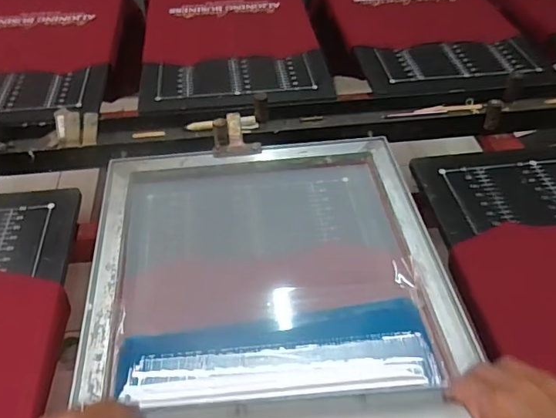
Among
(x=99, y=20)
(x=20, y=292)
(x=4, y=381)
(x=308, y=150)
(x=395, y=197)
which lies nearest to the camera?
(x=4, y=381)

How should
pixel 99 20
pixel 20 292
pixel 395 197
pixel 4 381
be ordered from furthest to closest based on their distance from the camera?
pixel 99 20 → pixel 395 197 → pixel 20 292 → pixel 4 381

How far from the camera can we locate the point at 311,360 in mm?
593

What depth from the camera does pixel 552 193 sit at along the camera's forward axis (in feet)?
2.508

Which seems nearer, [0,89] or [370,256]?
[370,256]

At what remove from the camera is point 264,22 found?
1154 mm

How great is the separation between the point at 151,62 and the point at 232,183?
16.39 inches

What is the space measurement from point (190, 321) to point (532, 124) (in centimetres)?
72.1

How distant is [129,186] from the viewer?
0.761m

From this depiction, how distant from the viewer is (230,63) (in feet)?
3.392

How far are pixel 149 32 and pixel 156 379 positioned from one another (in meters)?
0.832

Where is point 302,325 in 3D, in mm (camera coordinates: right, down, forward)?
(31, 146, 623)

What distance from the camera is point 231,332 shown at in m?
0.623

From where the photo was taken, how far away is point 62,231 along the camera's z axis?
729 mm

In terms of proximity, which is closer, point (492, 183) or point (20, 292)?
point (20, 292)

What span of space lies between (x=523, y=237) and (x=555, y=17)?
2.723 feet

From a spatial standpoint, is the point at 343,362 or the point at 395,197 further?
the point at 395,197

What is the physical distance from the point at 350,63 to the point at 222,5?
38.0 cm

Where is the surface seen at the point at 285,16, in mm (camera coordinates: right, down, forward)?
(19, -469, 1176)

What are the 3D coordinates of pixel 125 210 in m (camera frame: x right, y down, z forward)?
(-0.230, 0.002, 0.730)

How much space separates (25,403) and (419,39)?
39.95 inches

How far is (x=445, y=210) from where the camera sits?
0.766 m

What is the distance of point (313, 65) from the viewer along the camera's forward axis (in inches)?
40.76
